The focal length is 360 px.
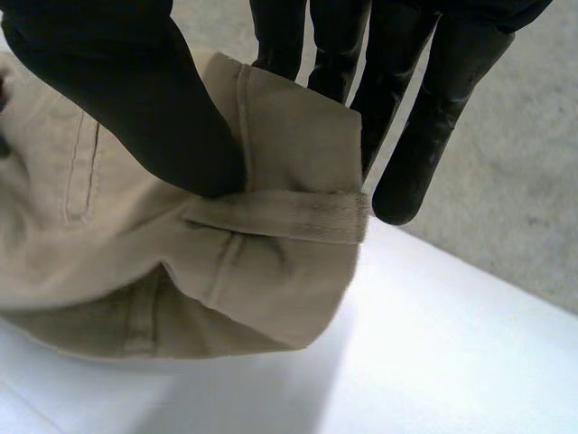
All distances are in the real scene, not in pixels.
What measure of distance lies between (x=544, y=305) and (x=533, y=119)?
28.4cm

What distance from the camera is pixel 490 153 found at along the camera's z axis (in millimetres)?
547

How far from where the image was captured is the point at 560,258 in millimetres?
547

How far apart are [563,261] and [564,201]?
96 mm

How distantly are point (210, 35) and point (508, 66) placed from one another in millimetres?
504

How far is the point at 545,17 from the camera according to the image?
48.5cm

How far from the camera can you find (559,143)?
20.20 inches

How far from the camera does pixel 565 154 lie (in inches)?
20.21

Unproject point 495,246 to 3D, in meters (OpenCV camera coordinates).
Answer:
(0.341, 0.053, 0.575)

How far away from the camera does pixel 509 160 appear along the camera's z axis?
540 millimetres

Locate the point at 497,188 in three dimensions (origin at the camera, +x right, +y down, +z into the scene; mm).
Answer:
(332, -40, 555)

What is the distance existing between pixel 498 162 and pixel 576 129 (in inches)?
4.12

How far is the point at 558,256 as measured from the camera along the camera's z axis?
54.7 cm

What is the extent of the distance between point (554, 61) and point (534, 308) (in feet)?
1.167

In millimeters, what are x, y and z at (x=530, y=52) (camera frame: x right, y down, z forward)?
(348, -229, 501)

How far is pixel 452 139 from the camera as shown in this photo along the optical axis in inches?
22.11

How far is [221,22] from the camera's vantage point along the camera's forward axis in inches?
25.63

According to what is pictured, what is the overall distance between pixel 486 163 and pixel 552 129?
95mm
